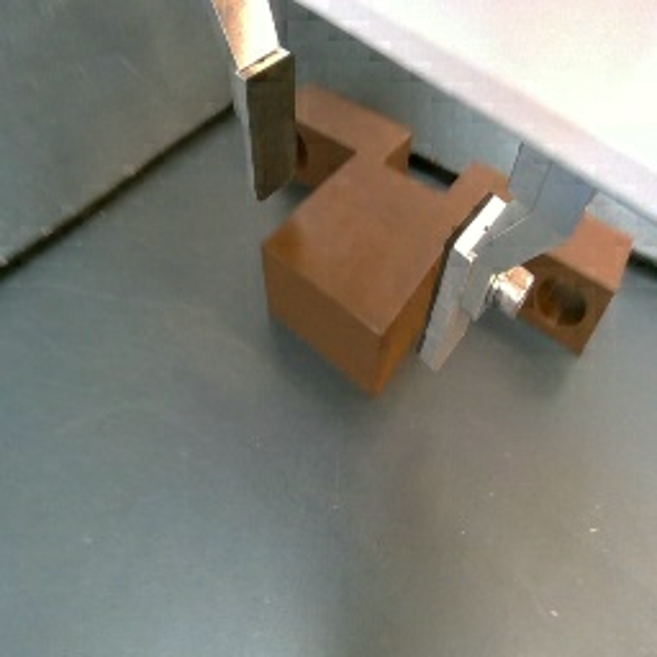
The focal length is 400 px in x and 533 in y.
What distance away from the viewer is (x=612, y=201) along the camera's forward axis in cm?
19.9

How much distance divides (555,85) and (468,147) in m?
0.184

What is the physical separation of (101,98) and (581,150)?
0.814ft

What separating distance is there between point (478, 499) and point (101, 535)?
0.131m

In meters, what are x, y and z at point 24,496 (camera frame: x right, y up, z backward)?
(-0.106, -0.044, -0.142)

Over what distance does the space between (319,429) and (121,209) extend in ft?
0.521

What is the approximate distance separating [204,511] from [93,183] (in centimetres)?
16.3

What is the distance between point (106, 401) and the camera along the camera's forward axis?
16.3cm

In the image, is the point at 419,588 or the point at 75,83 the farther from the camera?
the point at 75,83

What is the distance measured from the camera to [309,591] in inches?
4.96

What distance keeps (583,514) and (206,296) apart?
0.549ft

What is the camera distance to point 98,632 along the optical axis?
120 millimetres

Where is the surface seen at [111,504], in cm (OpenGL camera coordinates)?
(-7.4, -4.6, -14.1)

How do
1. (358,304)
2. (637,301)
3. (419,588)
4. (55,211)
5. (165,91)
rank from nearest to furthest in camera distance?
1. (419,588)
2. (358,304)
3. (637,301)
4. (55,211)
5. (165,91)

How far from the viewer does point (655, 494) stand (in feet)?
0.465

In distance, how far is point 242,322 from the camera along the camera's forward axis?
0.606 ft

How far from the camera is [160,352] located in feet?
0.576

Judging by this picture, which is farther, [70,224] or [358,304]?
[70,224]

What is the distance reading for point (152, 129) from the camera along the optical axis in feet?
0.804

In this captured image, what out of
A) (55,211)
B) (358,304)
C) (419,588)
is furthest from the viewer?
(55,211)

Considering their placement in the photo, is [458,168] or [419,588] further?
[458,168]

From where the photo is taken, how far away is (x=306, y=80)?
27.9cm

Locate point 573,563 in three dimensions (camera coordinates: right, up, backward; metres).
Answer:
(0.082, -0.057, -0.130)
